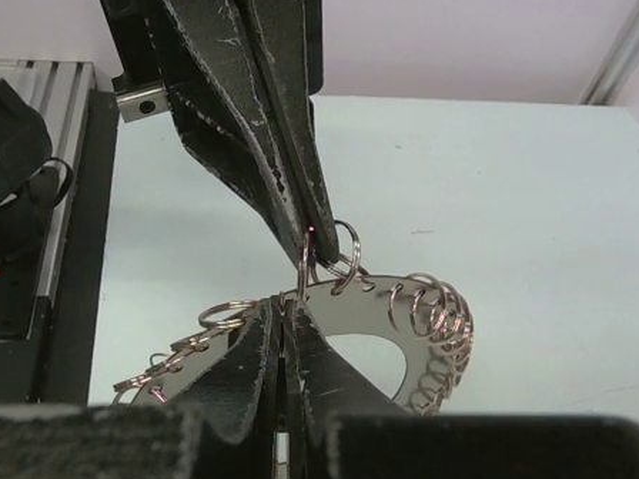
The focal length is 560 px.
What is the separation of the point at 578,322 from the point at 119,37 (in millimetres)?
497

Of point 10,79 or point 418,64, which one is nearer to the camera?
point 10,79

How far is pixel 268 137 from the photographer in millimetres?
167

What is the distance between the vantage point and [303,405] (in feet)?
0.26

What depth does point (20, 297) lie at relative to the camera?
44.3 cm

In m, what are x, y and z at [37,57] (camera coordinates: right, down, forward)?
(-0.355, -0.229, 0.682)

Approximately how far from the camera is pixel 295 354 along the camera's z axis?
103 mm

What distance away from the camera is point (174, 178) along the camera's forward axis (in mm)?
582

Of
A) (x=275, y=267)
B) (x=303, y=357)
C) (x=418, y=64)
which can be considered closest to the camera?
(x=303, y=357)

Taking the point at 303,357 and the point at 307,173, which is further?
the point at 307,173

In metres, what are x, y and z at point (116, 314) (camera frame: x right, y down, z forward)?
(-0.172, 0.063, 0.460)

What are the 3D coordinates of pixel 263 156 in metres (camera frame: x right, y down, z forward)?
(-0.017, -0.025, 0.168)

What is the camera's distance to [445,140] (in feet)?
2.30

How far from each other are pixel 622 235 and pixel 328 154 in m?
0.34

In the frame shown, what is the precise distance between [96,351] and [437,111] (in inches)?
20.46

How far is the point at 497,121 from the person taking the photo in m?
0.75

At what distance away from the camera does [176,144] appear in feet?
2.04

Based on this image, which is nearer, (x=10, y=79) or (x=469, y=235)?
(x=469, y=235)

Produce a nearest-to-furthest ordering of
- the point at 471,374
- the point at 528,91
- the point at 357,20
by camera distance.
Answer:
the point at 471,374, the point at 357,20, the point at 528,91

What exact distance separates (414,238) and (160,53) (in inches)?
16.81

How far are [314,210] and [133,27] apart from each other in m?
0.09

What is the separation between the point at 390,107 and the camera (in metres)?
0.73

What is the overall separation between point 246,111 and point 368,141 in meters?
0.52
